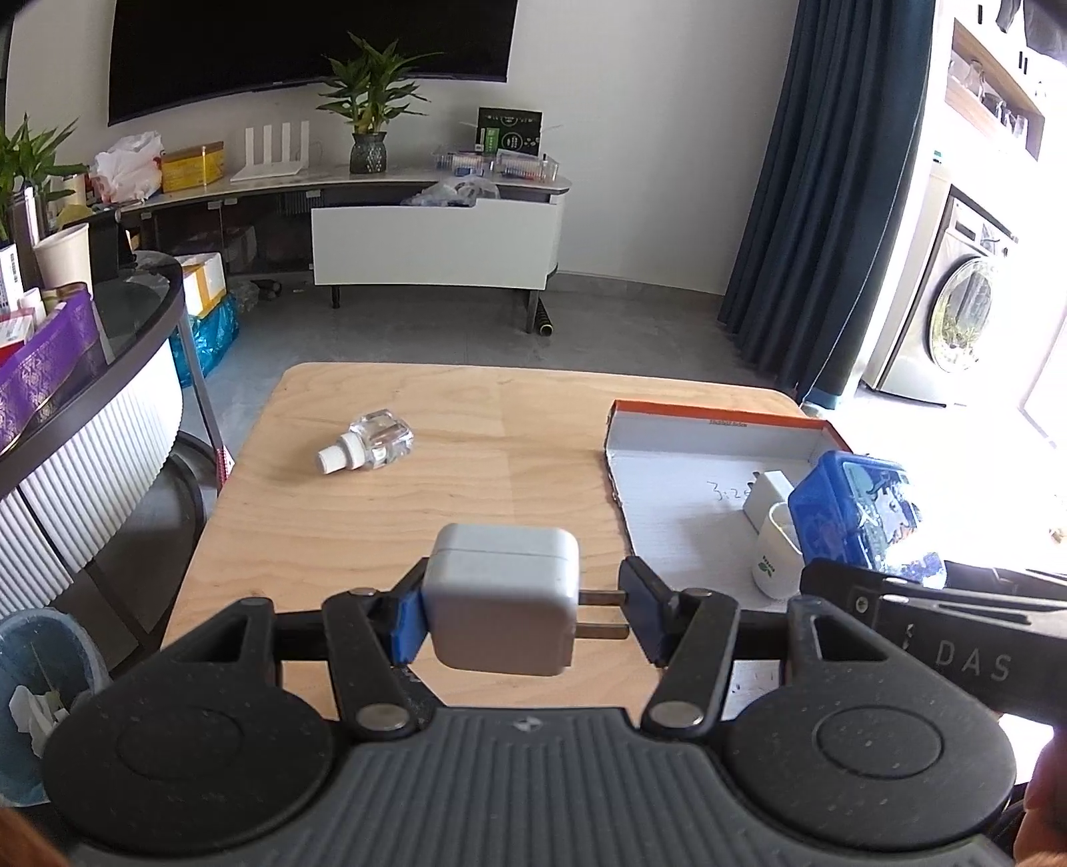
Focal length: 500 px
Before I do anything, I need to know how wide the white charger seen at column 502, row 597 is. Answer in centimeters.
3.8 cm.
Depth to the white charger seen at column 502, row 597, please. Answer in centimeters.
11.3 cm.
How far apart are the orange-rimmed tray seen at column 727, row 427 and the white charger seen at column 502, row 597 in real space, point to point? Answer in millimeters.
345 mm.
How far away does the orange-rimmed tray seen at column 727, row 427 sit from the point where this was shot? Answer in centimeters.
40.4 cm.
